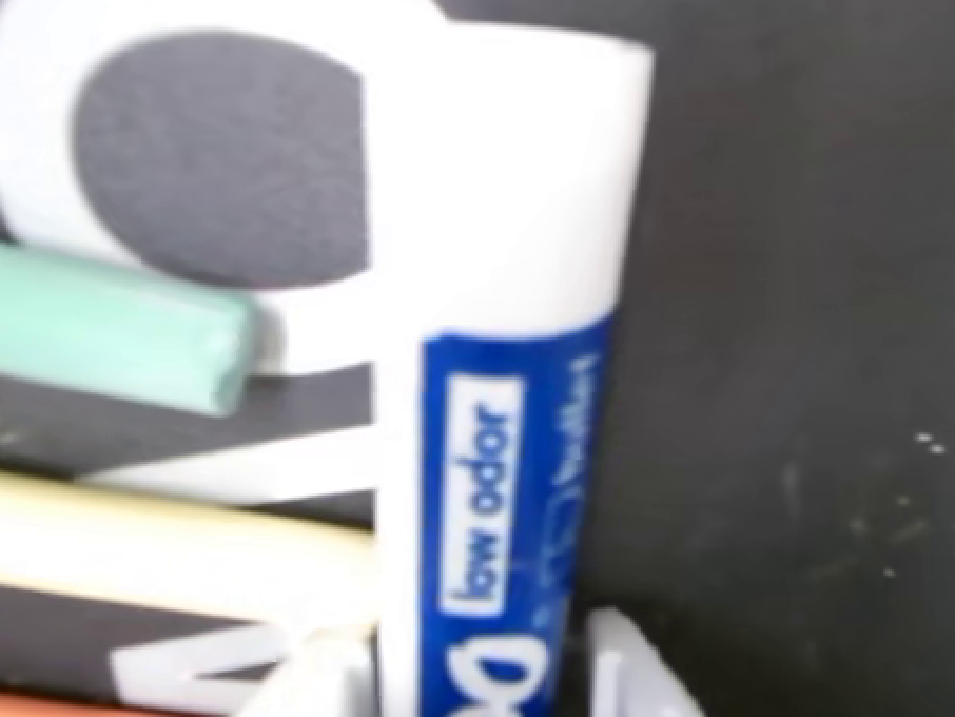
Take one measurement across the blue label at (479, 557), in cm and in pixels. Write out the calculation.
Actual size ≈ 1.2 cm
Edge pixels: (425, 557), (573, 559)
Size in the image = √((573 − 425)² + (559 − 557)²) = 148 px
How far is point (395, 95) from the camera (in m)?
0.043
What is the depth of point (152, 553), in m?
0.066
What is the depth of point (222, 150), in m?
0.058
